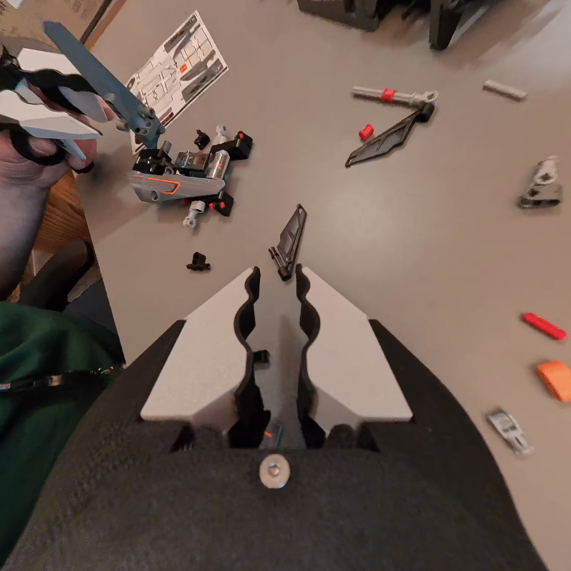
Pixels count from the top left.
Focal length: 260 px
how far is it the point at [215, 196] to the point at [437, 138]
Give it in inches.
6.4 inches

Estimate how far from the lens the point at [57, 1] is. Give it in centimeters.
44.4 centimeters

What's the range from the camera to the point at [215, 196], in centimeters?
21.5 centimeters

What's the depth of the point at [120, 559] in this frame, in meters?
0.037 meters

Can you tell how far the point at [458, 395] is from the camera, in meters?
0.127 meters

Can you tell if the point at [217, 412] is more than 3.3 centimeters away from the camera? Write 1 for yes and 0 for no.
1

